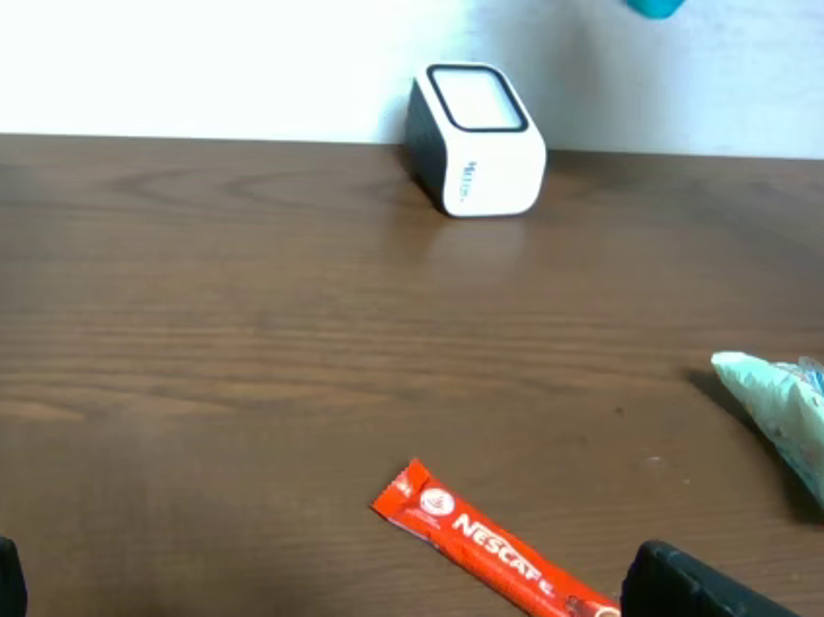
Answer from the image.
Prompt: If the photo were flipped upside down, which of the long red snack wrapper or the white barcode scanner would end up nearer the top edge?
Response: The long red snack wrapper

Prompt: Picture a shutter sliding up over the image from the bottom. Which gets covered first: the long red snack wrapper or the white barcode scanner?
Response: The long red snack wrapper

Prompt: Judging sizes from this photo as if everything were the same distance away, would you overestimate or underestimate the size of the long red snack wrapper relative to the white barcode scanner?
Response: Overestimate

Prompt: If the gripper traveled in a straight line from the camera to each object, which trip would be longer, the white barcode scanner or the long red snack wrapper?
Response: The white barcode scanner

